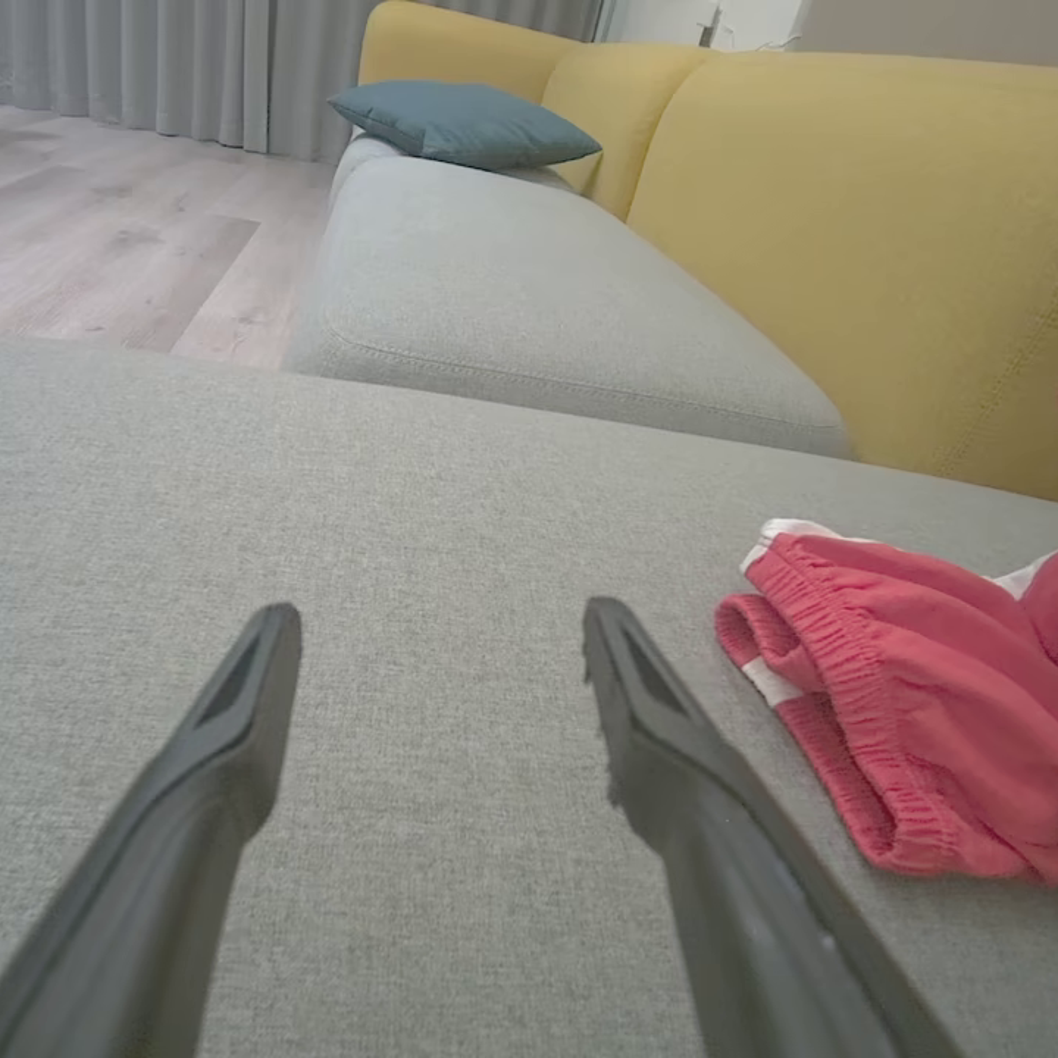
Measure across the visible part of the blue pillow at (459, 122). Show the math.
Physical size ≈ 64.6 cm
Edge pixels: (333, 99), (600, 148)
Size in the image = √((600 - 333)² + (148 - 99)²) = 271 px
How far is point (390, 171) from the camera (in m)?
1.269
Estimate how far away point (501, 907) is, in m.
0.189
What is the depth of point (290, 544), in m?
0.288
